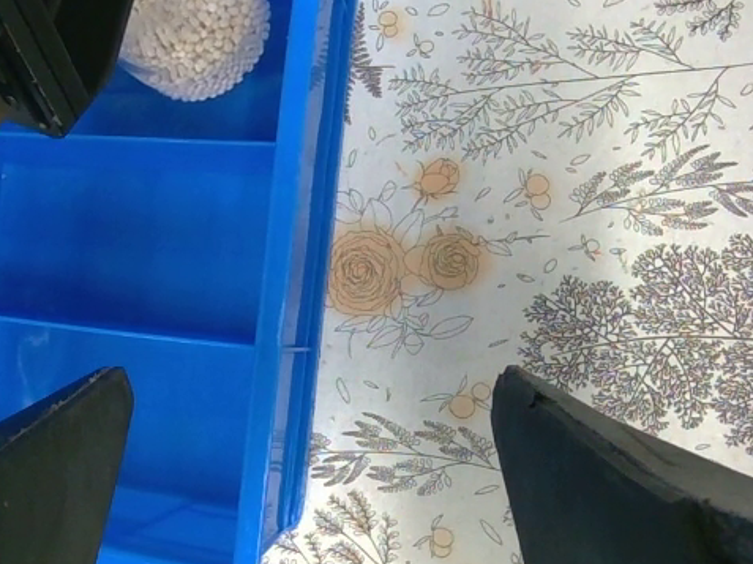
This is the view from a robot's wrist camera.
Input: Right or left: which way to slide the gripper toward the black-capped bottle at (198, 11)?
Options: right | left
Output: left
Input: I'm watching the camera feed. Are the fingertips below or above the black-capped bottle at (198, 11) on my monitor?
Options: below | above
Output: below
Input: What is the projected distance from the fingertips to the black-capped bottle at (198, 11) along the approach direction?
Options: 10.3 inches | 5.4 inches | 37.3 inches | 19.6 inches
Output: 5.4 inches
